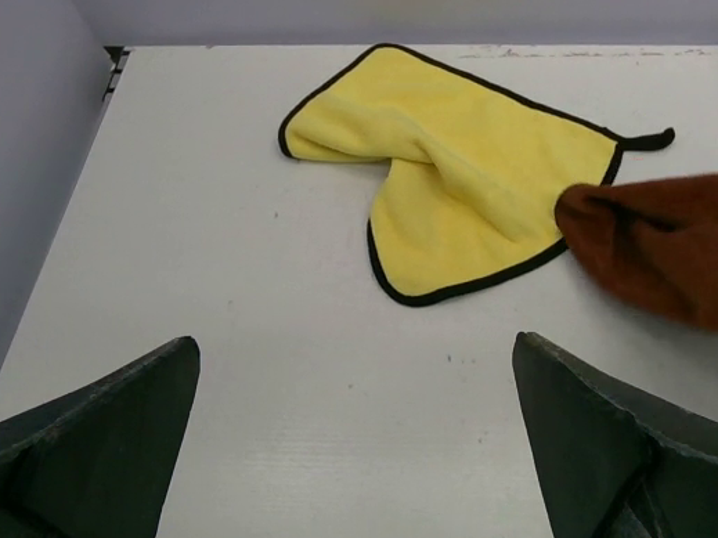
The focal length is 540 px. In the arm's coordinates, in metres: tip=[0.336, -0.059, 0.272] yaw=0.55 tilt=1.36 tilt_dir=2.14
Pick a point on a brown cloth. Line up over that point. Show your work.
Brown cloth: pixel (714, 252)
Spot straight below the gripper: (397, 474)
Gap right in the image ≈ 0.215 m
Gap up in the image ≈ 0.123 m
Image right, in the arm's axes = (cos(yaw), sin(yaw)) = (cos(0.55), sin(0.55)) = (0.853, 0.523)
Image up, in the arm's axes = (-sin(yaw), cos(yaw)) = (-0.523, 0.853)
Move = gap right × image right + gap up × image up = 0.215 × (0.853, 0.523) + 0.123 × (-0.523, 0.853) = (0.119, 0.217) m
Target = tip + move = (0.336, -0.059) + (0.119, 0.217) = (0.455, 0.158) m
Length of the move = √(0.119² + 0.217²) = 0.247 m
Already lined up (within 0.02 m)? 0.247 ≥ 0.02, so no
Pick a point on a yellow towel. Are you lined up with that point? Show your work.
Yellow towel: pixel (486, 158)
Spot straight below the gripper: (397, 474)
Gap right in the image ≈ 0.086 m
Gap up in the image ≈ 0.269 m
Image right, in the arm's axes = (cos(yaw), sin(yaw)) = (cos(0.55), sin(0.55)) = (0.853, 0.523)
Image up, in the arm's axes = (-sin(yaw), cos(yaw)) = (-0.523, 0.853)
Move = gap right × image right + gap up × image up = 0.086 × (0.853, 0.523) + 0.269 × (-0.523, 0.853) = (-0.067, 0.274) m
Target = tip + move = (0.336, -0.059) + (-0.067, 0.274) = (0.269, 0.215) m
Length of the move = √((-0.067)² + 0.274²) = 0.282 m
Lined up (within 0.02 m)? 0.282 ≥ 0.02, so no
